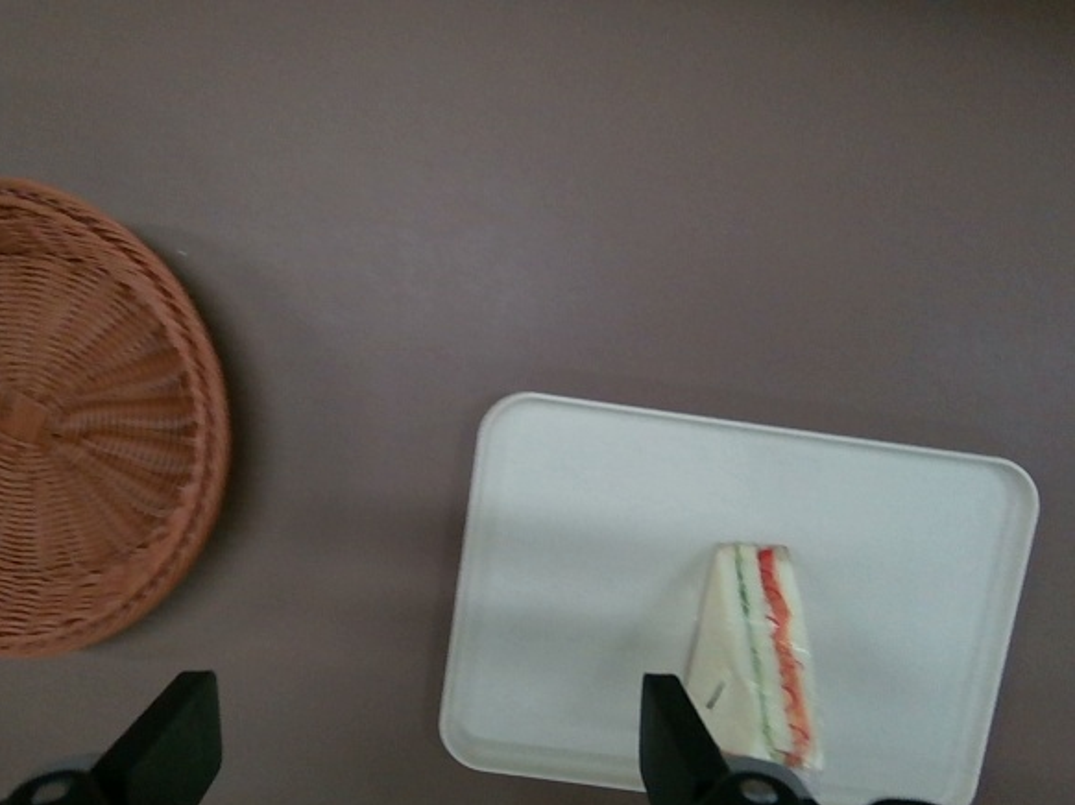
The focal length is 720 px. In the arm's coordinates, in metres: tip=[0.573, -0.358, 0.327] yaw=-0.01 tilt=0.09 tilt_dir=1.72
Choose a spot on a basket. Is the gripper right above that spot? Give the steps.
Basket: pixel (63, 423)
Spot straight below the gripper: (475, 493)
Error right in the picture: about -0.273 m
Error up in the picture: about 0.052 m
Picture right, in the arm's axes = (cos(yaw), sin(yaw)) = (cos(-0.01), sin(-0.01)) = (1.000, -0.010)
Picture up, in the arm's axes = (-sin(yaw), cos(yaw)) = (0.010, 1.000)
Move = error right * picture right + error up * picture up = -0.273 * (1.000, -0.010) + 0.052 * (0.010, 1.000) = (-0.272, 0.055) m
Target = tip + move = (0.573, -0.358) + (-0.272, 0.055) = (0.301, -0.303) m
Length of the move = sqrt((-0.272)^2 + 0.055^2) = 0.278 m
Lined up (within 0.02 m)? 0.278 >= 0.02, so no
